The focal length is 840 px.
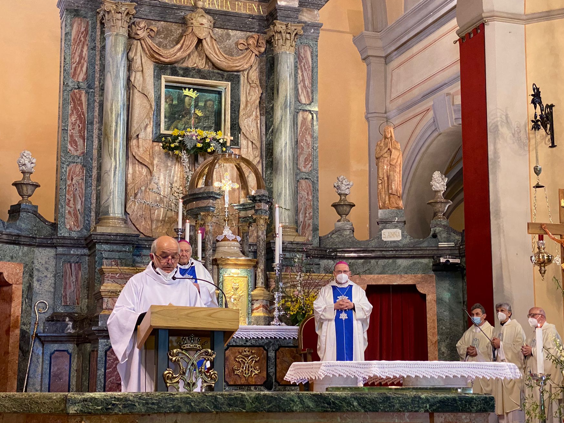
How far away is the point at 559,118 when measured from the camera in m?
10.2

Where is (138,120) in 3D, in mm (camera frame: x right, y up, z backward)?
(-2066, 1315, -12105)

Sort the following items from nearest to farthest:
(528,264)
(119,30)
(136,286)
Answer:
(136,286) → (528,264) → (119,30)

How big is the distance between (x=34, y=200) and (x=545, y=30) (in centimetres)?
858

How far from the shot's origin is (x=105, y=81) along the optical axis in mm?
11771

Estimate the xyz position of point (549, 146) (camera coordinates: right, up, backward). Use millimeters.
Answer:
(3272, 800, -10245)

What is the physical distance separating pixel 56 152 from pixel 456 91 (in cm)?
702

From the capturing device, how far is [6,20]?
48.0 feet

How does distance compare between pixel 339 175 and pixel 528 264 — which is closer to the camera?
pixel 528 264

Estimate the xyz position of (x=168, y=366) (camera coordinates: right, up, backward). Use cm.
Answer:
(-64, -87, -472)

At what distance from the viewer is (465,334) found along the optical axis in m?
10.3

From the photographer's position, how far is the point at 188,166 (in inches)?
480

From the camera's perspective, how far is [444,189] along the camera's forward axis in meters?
12.7

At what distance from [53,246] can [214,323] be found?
7.65 meters

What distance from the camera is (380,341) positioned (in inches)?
504

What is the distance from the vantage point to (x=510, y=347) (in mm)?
9584

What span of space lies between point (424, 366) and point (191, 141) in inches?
260

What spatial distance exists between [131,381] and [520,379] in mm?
5511

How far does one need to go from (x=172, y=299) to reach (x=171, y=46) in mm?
7708

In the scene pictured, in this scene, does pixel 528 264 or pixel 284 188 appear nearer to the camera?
pixel 528 264

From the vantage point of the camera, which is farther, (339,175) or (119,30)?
(339,175)

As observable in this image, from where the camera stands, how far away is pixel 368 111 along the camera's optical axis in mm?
16835

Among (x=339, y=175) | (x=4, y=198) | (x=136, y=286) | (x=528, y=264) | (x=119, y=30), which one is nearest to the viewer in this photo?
(x=136, y=286)
